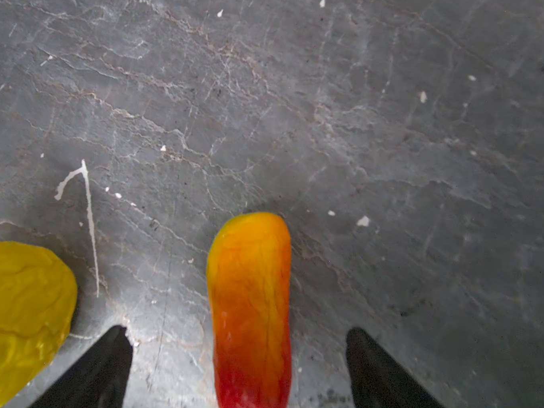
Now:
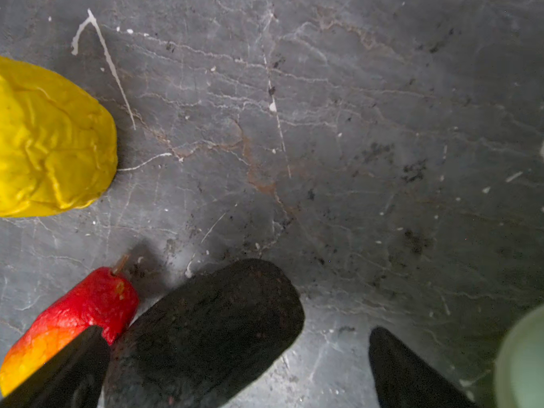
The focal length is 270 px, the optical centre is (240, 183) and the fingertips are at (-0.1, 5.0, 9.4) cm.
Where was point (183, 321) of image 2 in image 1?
out of view
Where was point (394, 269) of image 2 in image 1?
out of view
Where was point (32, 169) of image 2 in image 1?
out of view
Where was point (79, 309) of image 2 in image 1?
out of view
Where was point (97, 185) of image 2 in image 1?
[36, 372]
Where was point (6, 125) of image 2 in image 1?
out of view
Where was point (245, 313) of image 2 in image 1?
out of view
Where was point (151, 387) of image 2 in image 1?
out of view
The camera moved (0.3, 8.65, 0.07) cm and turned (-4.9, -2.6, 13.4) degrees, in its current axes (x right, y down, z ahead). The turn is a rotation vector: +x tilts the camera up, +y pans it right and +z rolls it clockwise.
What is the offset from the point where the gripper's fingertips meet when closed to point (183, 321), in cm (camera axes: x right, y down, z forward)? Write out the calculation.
In image 1: out of view, so can't triangulate
Depth by eye ≈ 10.7 cm
Right of the camera ≈ -2.3 cm
Down from the camera ≈ 5.1 cm
Offset = (right, down, depth) - fingertips = (-2.3, 5.1, 10.7) - (-0.1, 5.0, 9.4) = (-2.2, 0.1, 1.3) cm
Between the fingers? maybe
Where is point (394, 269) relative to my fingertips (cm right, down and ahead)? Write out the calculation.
In image 1: out of view, so can't triangulate
Depth by eye ≈ 13.2 cm
Right of the camera ≈ 7.6 cm
Down from the camera ≈ 3.9 cm
Offset = (right, down, depth) - fingertips = (7.6, 3.9, 13.2) - (-0.1, 5.0, 9.4) = (7.7, -1.1, 3.8) cm
Between the fingers? no
